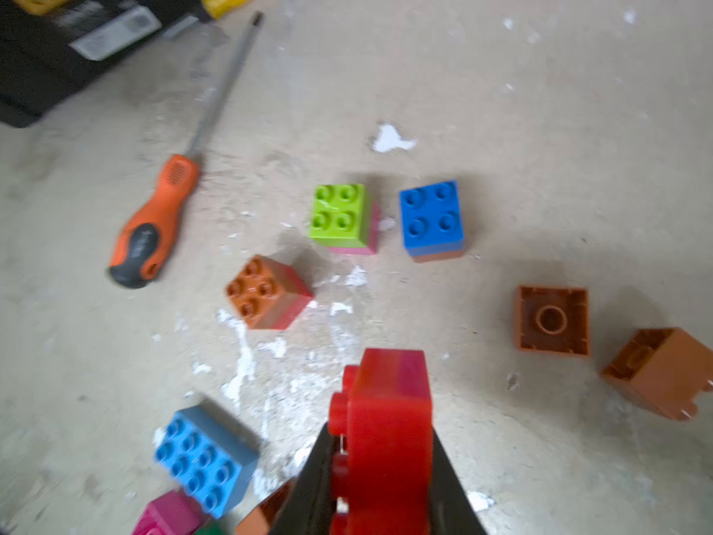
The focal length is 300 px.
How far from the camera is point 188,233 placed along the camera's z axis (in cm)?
26.8

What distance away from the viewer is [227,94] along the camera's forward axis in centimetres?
28.6

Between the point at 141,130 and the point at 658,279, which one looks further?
the point at 141,130

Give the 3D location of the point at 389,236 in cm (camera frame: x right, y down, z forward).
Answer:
(2.3, -2.0, 20.6)

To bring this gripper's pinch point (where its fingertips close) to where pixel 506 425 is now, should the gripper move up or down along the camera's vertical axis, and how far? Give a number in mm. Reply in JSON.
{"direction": "down", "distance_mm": 31}

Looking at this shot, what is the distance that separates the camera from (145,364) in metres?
0.257

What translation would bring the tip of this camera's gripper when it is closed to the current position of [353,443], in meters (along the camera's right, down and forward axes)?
(-0.007, -0.012, -0.026)

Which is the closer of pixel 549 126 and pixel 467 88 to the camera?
pixel 549 126

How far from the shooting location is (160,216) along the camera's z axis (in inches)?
9.91

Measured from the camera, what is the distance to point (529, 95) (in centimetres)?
19.1

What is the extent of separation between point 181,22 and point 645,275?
454mm

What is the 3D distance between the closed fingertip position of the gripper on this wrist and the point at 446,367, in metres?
0.096

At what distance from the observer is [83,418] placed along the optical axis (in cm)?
26.9

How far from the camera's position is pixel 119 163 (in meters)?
0.317

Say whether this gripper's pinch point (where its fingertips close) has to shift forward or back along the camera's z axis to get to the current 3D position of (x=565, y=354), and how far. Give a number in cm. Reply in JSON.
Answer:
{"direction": "forward", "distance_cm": 4.3}

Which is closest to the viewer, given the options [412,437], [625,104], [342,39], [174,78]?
[412,437]

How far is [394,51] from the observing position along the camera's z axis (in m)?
0.233

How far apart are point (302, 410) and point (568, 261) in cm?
18.7

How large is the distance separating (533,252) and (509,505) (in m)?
0.130

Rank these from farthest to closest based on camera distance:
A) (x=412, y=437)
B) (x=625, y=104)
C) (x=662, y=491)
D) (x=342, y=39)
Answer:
(x=342, y=39), (x=625, y=104), (x=662, y=491), (x=412, y=437)

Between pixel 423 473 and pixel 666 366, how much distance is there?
0.418 feet

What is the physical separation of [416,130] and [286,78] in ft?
0.428

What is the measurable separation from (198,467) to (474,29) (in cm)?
33.6

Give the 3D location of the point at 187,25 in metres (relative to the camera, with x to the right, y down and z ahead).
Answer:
(-0.176, -0.236, 0.323)

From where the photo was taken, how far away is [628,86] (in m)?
0.172

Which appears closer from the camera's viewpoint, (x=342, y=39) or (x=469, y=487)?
(x=469, y=487)

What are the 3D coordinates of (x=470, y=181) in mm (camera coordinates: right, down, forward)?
(76, -53, 194)
